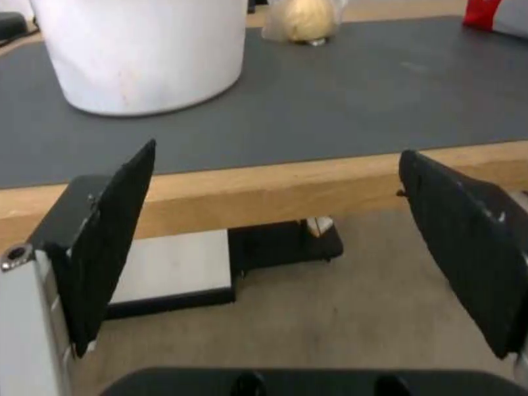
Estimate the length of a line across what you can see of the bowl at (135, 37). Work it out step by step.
True span ≈ 18.2 cm
Edges: (46, 47), (245, 25)
Apparent span = √((245 − 46)² + (47 − 25)²) = 200 px
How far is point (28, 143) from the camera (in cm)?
26.1
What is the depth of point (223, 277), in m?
1.137
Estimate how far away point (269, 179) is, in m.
0.220
